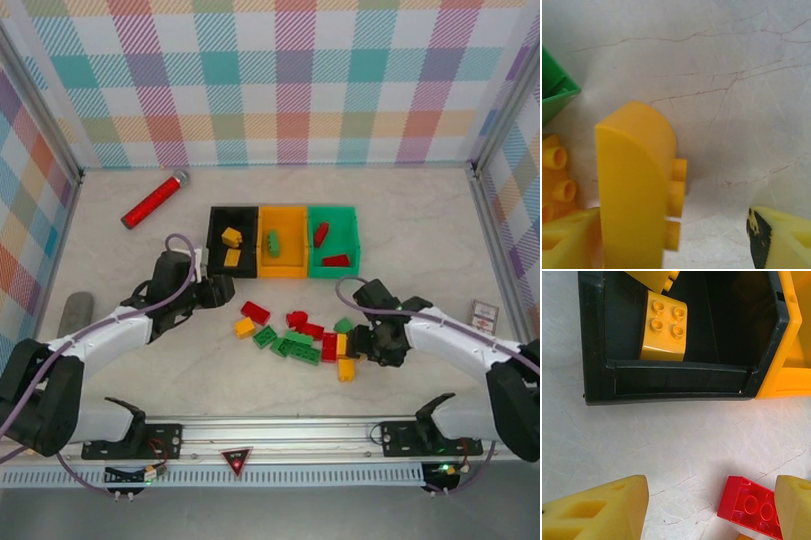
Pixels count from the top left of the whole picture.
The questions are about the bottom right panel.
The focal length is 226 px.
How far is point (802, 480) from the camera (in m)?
0.084
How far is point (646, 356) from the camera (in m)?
0.163
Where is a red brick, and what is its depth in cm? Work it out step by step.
Location: (753, 505)
Endpoints: (747, 528), (763, 486)
Size in the image = sqrt((763 - 747)^2 + (528 - 486)^2) = 45 px
True size ≈ 3.2 cm
Distance from the camera = focal length * true size / size in the image = 226 * 3.2 / 45 = 16.1 cm
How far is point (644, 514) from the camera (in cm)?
8.9
